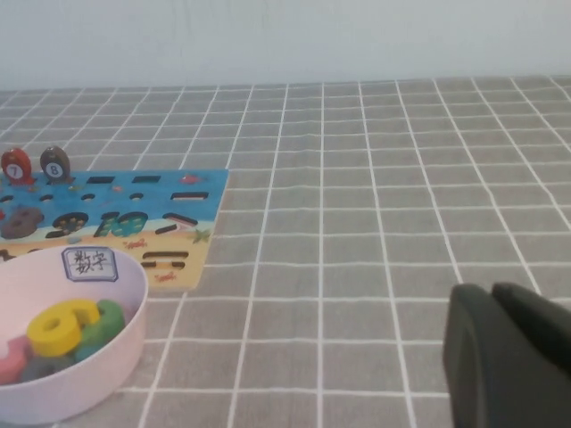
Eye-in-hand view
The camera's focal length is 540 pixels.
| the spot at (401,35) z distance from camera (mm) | 683 |
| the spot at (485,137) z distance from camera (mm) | 556 |
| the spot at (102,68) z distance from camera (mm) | 722 |
